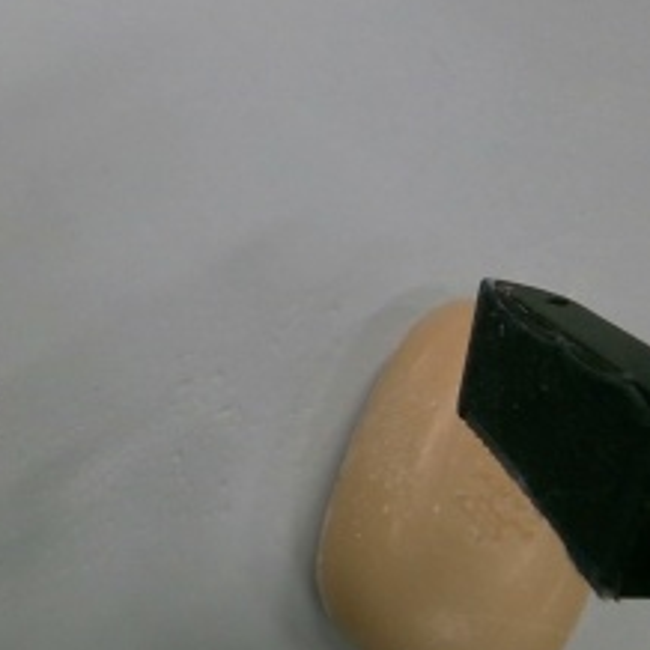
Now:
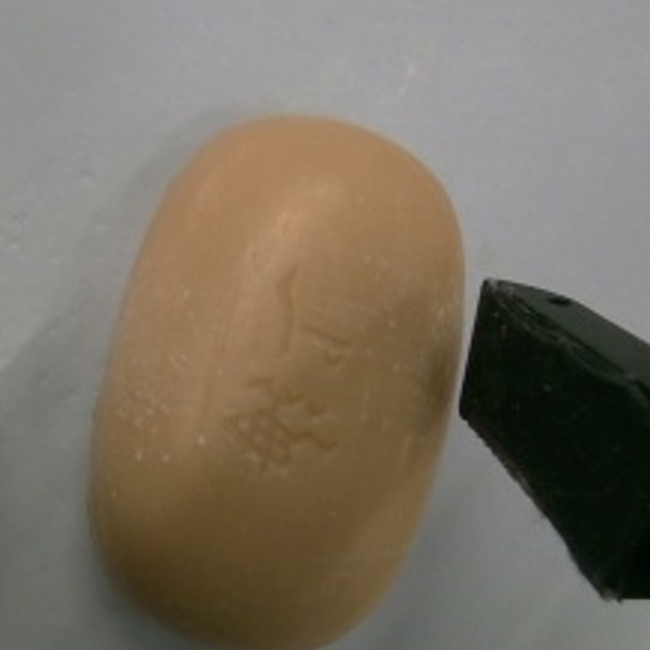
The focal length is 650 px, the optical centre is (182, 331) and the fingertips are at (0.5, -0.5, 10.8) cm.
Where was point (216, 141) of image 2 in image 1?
[449, 305]
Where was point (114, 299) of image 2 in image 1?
[355, 393]
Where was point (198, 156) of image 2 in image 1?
[435, 312]
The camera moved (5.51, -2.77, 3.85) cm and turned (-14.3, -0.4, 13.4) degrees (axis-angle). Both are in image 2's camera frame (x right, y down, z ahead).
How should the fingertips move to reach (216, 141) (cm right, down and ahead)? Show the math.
In image 1: (449, 305)
Lens distortion: small
Corrected for the turn = (449, 305) rotated by (14.3, 0.4, -13.4) degrees = (435, 72)
Disparity in x = 435 - 216 = 219 px
Pixels from centre = 435 - 182 = 253 px
Depth = (focal length * move right - pixels from centre * move ahead) / disparity = (650 * 5.51 - 253 * 3.85) / 219 = (3581.5 - 974.05) / 219 = 2607.45 / 219 = 11.9 cm
Right of the camera = (x - centre x) * depth / focal length = (216 - 182) * 11.9 / 650 = 0.6 cm
Down from the camera = (y - centre y) * depth / focal length = (141 - 331) * 11.9 / 650 = -3.5 cm
From the fingertips = (right, down, depth) - fingertips = (0.6, -3.5, 11.9) - (0.5, -0.5, 10.8) = (0.1, -3.0, 1.1) cm
Between the fingers? no
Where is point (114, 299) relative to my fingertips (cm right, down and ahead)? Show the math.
In image 1: (355, 393)
Lens distortion: small
Corrected for the turn = (355, 393) rotated by (14.3, 0.4, -13.4) degrees = (353, 188)
Disparity in x = 353 - 114 = 239 px
Pixels from centre = 353 - 182 = 171 px
Depth = (focal length * move right - pixels from centre * move ahead) / disparity = (650 * 5.51 - 171 * 3.85) / 239 = (3581.5 - 658.35) / 239 = 2923.15 / 239 = 12.2 cm
Right of the camera = (x - centre x) * depth / focal length = (114 - 182) * 12.2 / 650 = -1.3 cm
Down from the camera = (y - centre y) * depth / focal length = (299 - 331) * 12.2 / 650 = -0.6 cm
From the fingertips = (right, down, depth) - fingertips = (-1.3, -0.6, 12.2) - (0.5, -0.5, 10.8) = (-1.8, -0.1, 1.4) cm
Between the fingers? maybe
